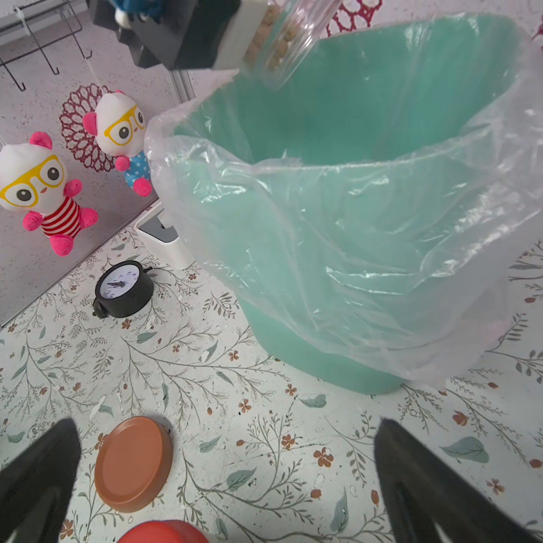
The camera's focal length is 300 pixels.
### How far to go forward till I'm level with the brown lid at (133, 464), in millimetres?
Roughly 137mm ahead of the tips.

### How distant is the black alarm clock at (124, 287) from the gripper fingertips, in millimetres?
approx 438mm

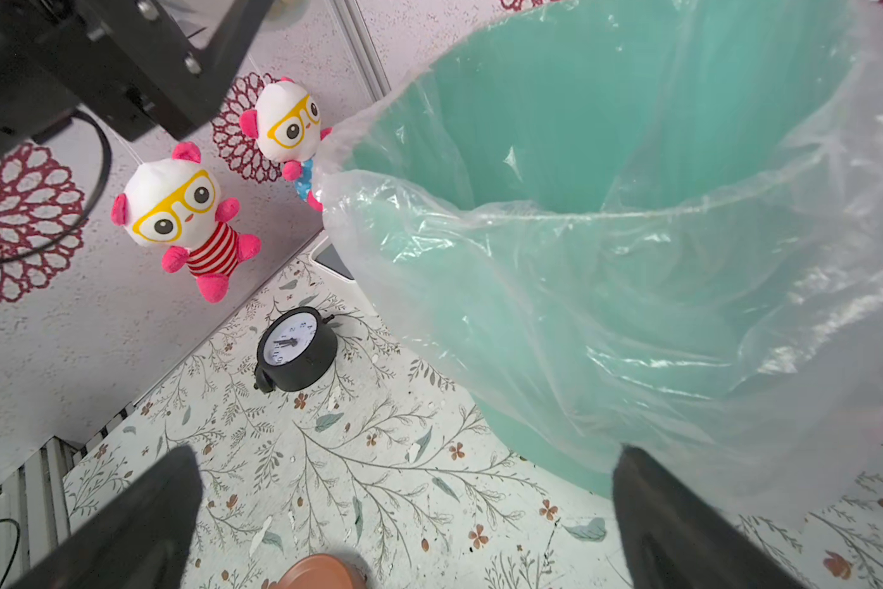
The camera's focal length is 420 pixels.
### How far to go forward till I'm level with the black alarm clock at (296, 349), in millimetres?
Roughly 323mm ahead of the tips.

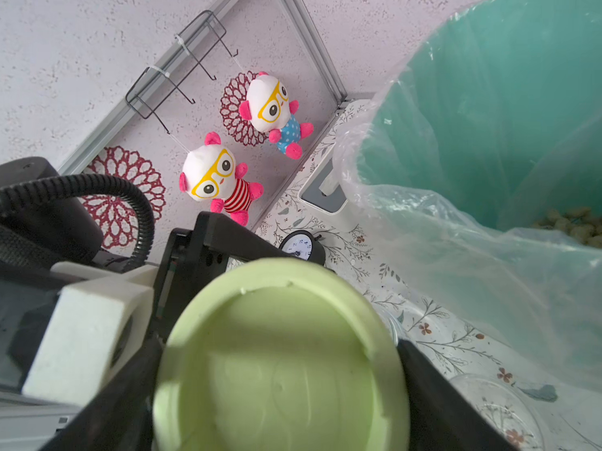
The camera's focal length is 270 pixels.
### How far to go forward till I'm level with the mint-green bin at (517, 122), in millimetres?
Roughly 219mm ahead of the tips.

